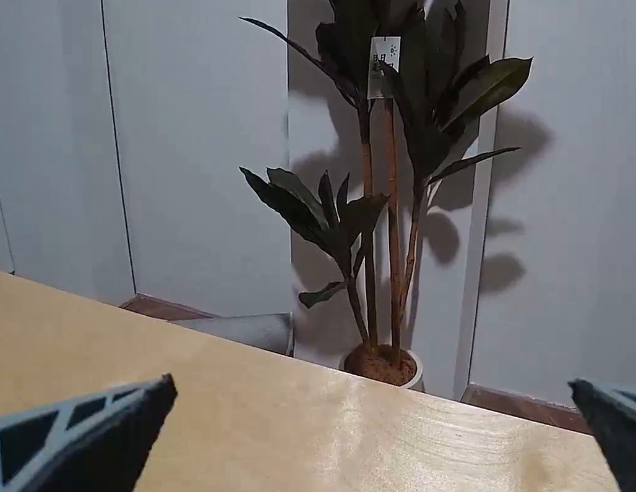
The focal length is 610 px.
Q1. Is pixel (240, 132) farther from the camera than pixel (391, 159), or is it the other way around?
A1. pixel (240, 132)

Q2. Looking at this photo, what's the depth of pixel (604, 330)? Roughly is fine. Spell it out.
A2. one hundred fifty-five centimetres

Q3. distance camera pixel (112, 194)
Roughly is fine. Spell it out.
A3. two hundred fourteen centimetres

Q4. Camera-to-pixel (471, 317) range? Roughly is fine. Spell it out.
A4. one hundred sixty-six centimetres

